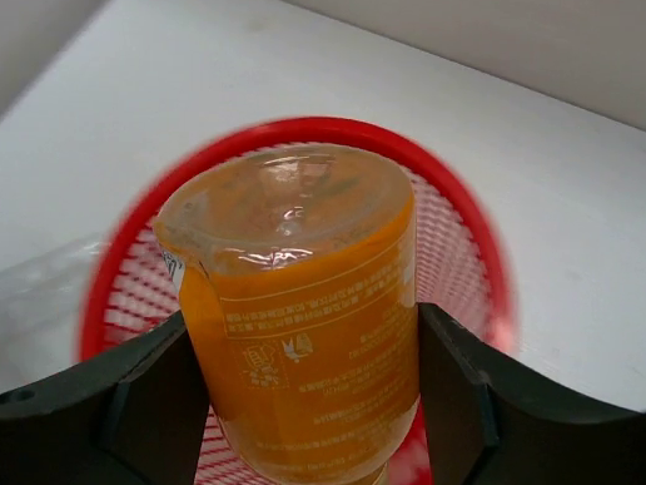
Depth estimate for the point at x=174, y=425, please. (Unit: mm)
106

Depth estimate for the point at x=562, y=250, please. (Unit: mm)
472

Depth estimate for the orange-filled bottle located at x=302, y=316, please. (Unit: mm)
99

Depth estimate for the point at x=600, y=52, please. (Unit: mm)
461

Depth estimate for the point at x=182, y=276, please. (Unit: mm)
103

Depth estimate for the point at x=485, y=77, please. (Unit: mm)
573

